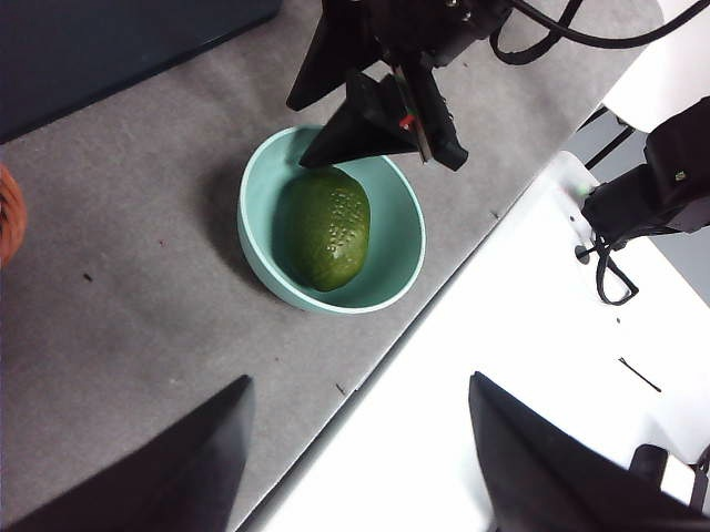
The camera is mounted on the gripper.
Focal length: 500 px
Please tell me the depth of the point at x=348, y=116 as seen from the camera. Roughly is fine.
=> 11 inches
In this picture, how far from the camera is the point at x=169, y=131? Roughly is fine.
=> 13 inches
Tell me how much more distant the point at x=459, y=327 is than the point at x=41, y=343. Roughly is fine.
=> 5 inches
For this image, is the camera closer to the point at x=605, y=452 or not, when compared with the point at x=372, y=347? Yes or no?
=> no
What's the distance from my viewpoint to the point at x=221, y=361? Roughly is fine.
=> 11 inches
